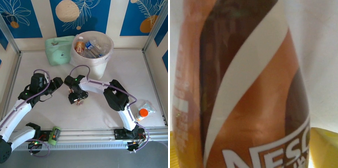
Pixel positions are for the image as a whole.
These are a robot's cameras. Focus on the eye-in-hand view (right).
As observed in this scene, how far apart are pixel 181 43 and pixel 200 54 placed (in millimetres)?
27

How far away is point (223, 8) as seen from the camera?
0.06m

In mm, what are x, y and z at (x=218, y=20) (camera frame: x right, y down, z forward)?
(-15, -28, 62)

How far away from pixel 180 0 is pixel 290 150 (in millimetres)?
92

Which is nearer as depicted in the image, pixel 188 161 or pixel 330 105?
pixel 188 161

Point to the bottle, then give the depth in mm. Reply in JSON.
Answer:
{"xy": [252, 104], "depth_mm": 57}

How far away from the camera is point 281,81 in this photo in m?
0.06

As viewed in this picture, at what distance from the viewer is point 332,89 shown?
0.295 ft

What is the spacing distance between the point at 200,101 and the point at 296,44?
5.8 cm

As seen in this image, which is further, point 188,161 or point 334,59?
point 334,59

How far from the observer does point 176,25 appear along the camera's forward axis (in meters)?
0.08

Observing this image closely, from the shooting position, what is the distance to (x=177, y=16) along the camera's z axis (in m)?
0.08

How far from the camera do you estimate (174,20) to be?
79 mm

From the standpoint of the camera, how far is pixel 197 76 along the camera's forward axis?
0.196 ft

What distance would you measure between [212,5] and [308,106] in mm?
80

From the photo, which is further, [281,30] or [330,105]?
[330,105]

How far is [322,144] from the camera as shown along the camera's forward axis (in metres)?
0.07

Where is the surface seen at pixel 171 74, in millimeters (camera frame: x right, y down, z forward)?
(-55, -6, 94)
